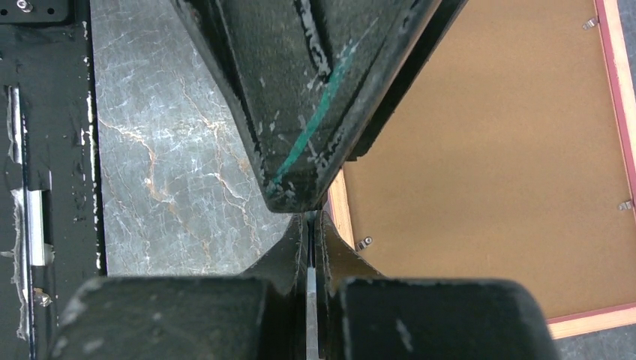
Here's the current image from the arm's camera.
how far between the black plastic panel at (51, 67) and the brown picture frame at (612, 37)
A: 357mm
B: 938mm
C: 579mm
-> C
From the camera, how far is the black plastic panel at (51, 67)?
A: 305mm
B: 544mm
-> A
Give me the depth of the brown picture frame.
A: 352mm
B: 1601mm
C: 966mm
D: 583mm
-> A
